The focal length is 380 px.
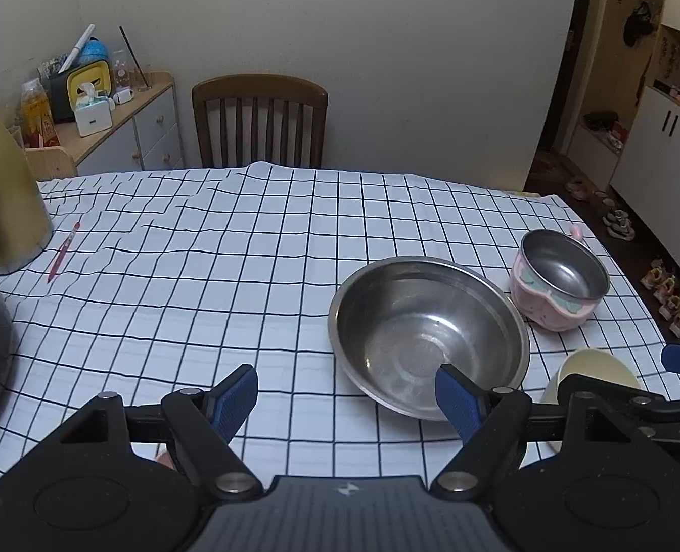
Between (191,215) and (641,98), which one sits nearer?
(191,215)

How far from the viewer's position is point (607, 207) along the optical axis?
199.4 centimetres

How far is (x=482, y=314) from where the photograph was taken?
0.370m

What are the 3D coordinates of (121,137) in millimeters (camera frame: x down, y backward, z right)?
(-340, -770, -534)

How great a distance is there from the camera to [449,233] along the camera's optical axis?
51.9cm

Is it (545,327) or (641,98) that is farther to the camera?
(641,98)

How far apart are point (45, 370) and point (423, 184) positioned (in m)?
0.609

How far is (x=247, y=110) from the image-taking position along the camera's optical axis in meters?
1.104

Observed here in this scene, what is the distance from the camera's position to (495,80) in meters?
1.038

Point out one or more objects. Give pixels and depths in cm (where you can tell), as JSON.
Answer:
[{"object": "wooden chair", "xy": [253, 123], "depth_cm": 112.6}, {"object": "large steel bowl", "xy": [427, 333], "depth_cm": 38.5}, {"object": "pink holder", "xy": [559, 280]}, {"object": "red pen", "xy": [62, 252], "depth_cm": 43.6}, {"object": "cream bowl", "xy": [599, 368], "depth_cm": 31.1}, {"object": "pink bear plate", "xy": [165, 459]}]

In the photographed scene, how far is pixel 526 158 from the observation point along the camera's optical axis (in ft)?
4.044

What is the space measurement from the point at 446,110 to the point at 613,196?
1.800 meters

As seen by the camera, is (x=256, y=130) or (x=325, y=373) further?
(x=256, y=130)

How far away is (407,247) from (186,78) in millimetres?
990

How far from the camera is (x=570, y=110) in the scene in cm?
239.8

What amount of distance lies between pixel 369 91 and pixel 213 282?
91.7cm

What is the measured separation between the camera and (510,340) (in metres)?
0.332

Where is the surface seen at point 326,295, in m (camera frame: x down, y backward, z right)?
(0.021, -0.418, -0.015)
